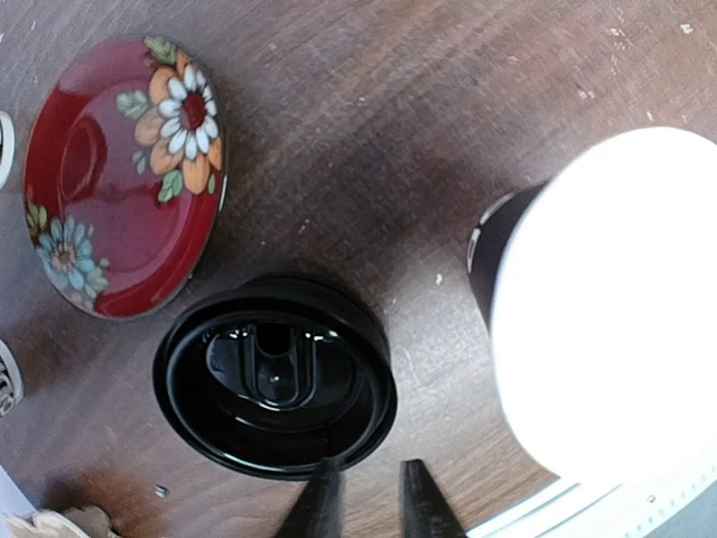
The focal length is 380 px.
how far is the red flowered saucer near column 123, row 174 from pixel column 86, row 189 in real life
~1.2 inches
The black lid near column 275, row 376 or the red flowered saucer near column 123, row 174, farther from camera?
the red flowered saucer
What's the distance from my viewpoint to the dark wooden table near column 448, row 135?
~6.5 inches
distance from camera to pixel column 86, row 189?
~6.9 inches
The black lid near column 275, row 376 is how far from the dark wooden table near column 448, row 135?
~5.1 inches
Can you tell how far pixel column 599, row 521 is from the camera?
~7.9 inches
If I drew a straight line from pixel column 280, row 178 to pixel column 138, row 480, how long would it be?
~9.8 inches
